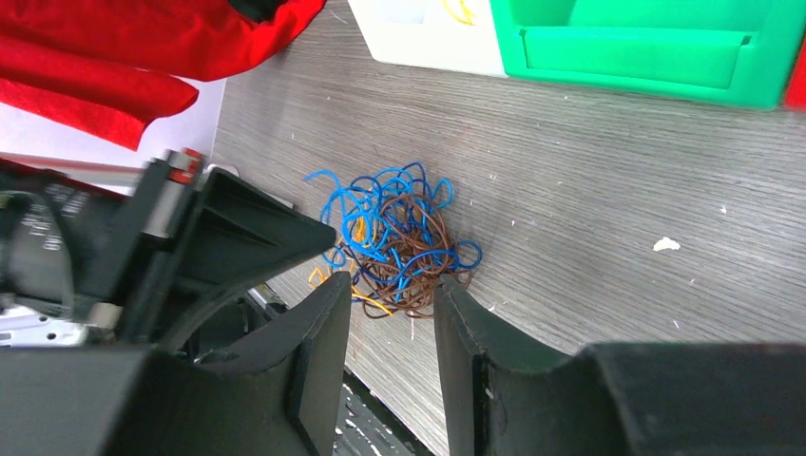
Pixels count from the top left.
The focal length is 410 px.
### What's the left-right separation from the fingertips to the green bin at pixel column 695, row 49?
right: 117 mm

### Tell me the distance between the camera and the green bin at pixel column 695, row 49.
around 156 mm

